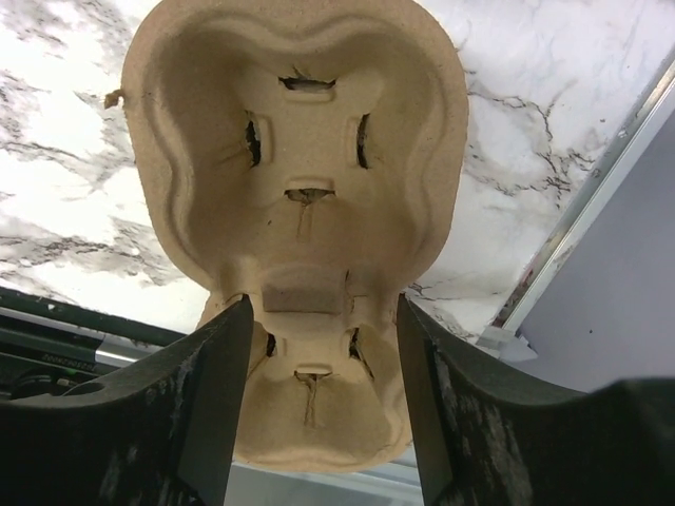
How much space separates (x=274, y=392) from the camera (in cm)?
23.1

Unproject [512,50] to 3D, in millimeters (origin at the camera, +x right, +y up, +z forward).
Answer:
(75, 89, 178)

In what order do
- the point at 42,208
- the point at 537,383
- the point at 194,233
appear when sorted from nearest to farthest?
1. the point at 537,383
2. the point at 194,233
3. the point at 42,208

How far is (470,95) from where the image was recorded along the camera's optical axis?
0.188m

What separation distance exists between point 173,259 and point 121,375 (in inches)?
2.88

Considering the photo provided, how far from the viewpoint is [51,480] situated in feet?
0.169

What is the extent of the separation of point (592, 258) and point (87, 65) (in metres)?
0.287

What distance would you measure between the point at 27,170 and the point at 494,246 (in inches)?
9.75

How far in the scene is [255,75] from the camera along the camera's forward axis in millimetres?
153

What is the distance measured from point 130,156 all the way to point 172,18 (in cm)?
11.0

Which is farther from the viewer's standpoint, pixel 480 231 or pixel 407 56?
pixel 480 231

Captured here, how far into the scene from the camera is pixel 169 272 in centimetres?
23.9

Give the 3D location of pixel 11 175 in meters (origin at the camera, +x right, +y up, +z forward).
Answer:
(-0.169, 0.041, 0.210)

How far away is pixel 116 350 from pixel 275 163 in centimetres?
18.9

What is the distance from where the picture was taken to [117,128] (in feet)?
0.646

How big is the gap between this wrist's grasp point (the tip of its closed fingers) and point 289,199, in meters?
0.056

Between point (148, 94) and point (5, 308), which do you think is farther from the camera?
point (5, 308)

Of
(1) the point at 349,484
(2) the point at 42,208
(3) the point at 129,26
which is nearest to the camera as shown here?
(3) the point at 129,26

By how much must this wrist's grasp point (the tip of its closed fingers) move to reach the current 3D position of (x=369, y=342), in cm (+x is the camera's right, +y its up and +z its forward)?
(2.1, -2.4, 5.8)

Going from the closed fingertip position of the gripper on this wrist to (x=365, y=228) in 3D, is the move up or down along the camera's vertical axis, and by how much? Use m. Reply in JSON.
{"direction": "up", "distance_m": 0.031}

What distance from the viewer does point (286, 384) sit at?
0.766 ft

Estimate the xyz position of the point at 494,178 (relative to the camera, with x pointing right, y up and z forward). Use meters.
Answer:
(0.078, 0.039, 0.208)

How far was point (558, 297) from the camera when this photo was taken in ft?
0.879

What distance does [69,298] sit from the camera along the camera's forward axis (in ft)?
0.818

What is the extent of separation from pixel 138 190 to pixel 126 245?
3.6cm

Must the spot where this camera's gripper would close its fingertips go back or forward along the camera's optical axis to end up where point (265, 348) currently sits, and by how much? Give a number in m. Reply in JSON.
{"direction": "forward", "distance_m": 0.072}
